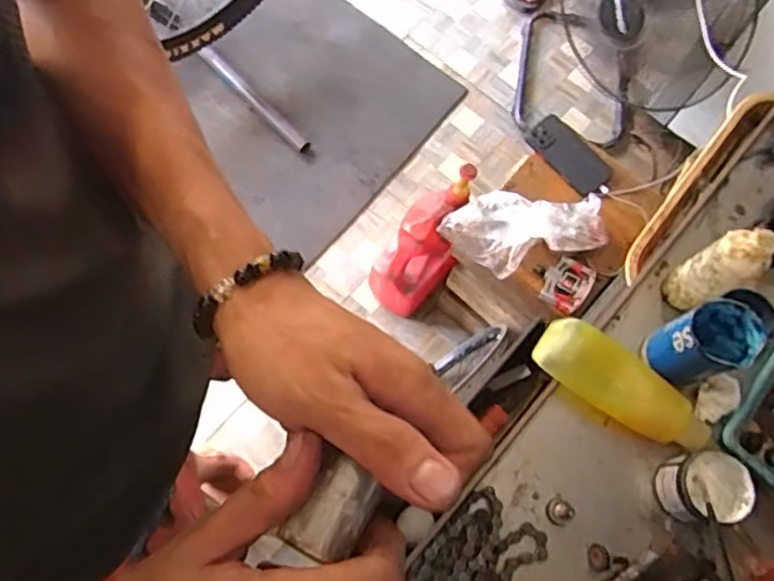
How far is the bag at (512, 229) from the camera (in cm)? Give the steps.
Endpoints: (451, 250), (601, 200)
Physical span ≈ 27.1 cm
Apparent span = √((601 − 451)² + (250 − 200)²) = 158 px
Focal length ≈ 630 px
Distance from the camera = focal length × physical span ÷ apparent span = 630 × 27.1 ÷ 158 = 108.1 cm
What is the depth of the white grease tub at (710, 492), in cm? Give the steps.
Endpoints: (653, 489), (755, 489)
Physical span ≈ 7.9 cm
Apparent span = 755 − 653 = 102 px
Distance from the camera = focal length × physical span ÷ apparent span = 630 × 7.9 ÷ 102 = 48.8 cm
